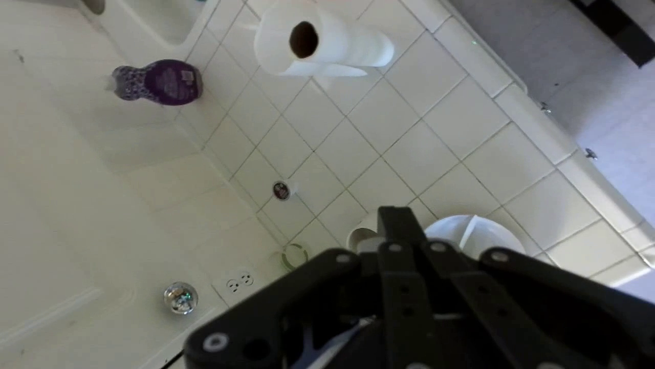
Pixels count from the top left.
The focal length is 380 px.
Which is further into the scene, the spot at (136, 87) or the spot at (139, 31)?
Probably the spot at (139, 31).
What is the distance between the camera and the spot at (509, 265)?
The camera is 11.5 cm from the spot at (509, 265).
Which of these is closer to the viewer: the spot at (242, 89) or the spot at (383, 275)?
The spot at (383, 275) is in front.
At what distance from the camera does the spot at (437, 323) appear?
Roughly 9.3 cm from the viewpoint.
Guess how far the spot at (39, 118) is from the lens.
38.7 cm.
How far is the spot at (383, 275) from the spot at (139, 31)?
Looks like 110.3 cm.
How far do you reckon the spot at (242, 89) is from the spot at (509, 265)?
It's about 84.4 cm.
